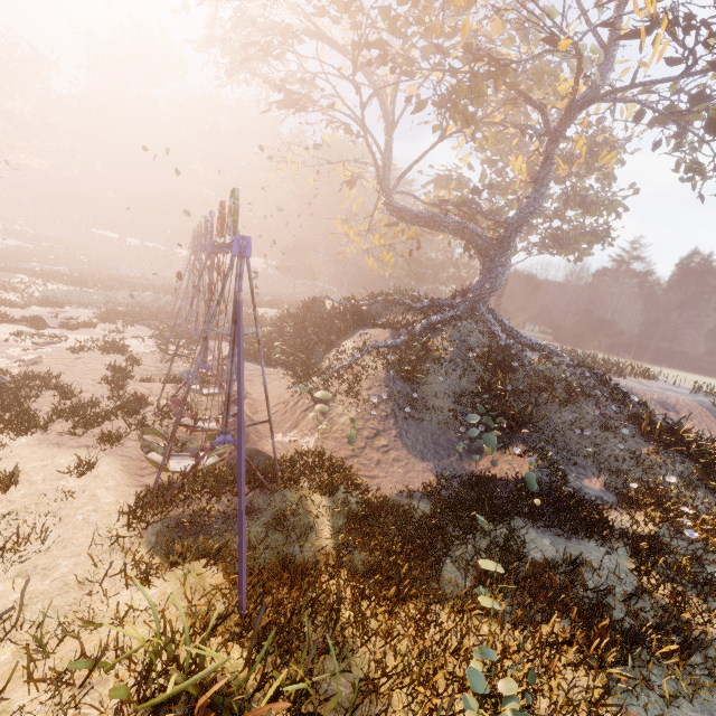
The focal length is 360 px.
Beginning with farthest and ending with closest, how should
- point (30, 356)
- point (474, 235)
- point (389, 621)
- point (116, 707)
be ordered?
1. point (474, 235)
2. point (30, 356)
3. point (389, 621)
4. point (116, 707)

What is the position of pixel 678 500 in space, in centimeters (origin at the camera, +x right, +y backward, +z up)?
(968, -1081, -431)

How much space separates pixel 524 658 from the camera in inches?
213

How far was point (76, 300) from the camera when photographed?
29.7m

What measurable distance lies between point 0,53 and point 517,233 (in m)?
76.0

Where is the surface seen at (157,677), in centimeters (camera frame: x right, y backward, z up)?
(-222, -396, -354)

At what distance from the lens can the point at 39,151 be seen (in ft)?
193

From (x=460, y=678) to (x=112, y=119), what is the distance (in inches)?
3265

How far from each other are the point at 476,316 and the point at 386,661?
18240 mm

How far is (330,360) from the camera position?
19.5m

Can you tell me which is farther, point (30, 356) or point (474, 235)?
point (474, 235)

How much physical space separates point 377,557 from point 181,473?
581 cm

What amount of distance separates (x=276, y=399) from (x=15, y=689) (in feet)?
40.3

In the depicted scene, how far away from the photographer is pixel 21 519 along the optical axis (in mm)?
7133

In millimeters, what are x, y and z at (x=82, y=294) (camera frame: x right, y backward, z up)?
(-23242, -30172, 5327)

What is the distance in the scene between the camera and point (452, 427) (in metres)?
14.4

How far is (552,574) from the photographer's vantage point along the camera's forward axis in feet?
26.7

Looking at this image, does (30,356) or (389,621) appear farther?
(30,356)

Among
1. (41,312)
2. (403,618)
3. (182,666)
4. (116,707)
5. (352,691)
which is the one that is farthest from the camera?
(41,312)

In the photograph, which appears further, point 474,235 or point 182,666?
point 474,235

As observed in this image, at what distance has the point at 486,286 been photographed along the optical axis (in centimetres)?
2103

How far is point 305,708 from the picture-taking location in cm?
434

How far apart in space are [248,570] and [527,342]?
18.3 metres
